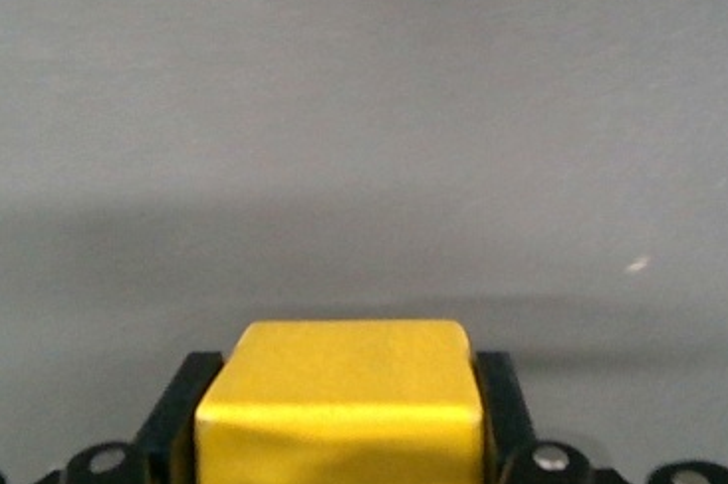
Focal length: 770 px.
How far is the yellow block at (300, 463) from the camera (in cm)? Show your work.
Real size ≈ 4.5 cm
Endpoints: (199, 463), (481, 463)
Size in pixels = 481 - 199 = 282 px
Depth = focal length * real size / size in pixels = 770 * 4.5 / 282 = 12.3 cm
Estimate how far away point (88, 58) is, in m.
0.234
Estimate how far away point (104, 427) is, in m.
0.242
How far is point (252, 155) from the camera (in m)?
0.233
